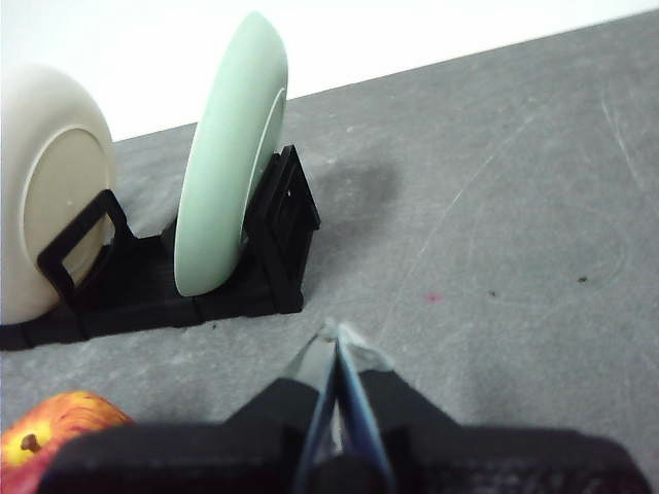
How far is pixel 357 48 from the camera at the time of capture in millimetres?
703

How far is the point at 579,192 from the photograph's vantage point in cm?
35.3

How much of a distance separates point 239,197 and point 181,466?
0.725 ft

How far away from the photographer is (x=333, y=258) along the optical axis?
37.1 centimetres

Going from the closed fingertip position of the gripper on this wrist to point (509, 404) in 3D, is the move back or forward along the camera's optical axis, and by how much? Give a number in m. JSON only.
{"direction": "forward", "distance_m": 0.097}

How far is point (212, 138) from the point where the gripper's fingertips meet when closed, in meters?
0.147

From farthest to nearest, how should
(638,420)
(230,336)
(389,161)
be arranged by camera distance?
(389,161) → (230,336) → (638,420)

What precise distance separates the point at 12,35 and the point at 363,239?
724 mm

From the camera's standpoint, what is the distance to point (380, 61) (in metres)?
0.711

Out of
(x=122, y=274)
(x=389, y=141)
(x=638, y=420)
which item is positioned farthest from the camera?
(x=389, y=141)

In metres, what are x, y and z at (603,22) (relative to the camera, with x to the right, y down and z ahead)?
(0.372, -0.313, 0.649)

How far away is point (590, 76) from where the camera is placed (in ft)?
1.691

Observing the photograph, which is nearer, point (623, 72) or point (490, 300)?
point (490, 300)

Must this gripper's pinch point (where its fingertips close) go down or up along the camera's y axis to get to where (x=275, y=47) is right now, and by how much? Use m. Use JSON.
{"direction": "up", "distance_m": 0.148}

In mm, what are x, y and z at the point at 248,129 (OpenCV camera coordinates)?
(-48, -64, 253)

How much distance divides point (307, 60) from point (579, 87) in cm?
39.4

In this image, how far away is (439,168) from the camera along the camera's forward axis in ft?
1.456

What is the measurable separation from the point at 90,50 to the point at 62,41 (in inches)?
1.75

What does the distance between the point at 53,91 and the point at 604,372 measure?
386 millimetres

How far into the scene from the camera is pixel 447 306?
0.296 m

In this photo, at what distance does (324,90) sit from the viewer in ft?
2.451

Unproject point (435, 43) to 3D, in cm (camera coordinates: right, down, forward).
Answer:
(14.4, -29.9, 68.9)

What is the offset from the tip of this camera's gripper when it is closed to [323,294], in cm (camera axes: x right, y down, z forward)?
(-1.0, 1.0, 20.5)

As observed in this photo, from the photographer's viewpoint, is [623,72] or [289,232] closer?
[289,232]

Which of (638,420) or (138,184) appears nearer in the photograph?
(638,420)

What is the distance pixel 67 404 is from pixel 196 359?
105mm

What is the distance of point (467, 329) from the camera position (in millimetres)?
276
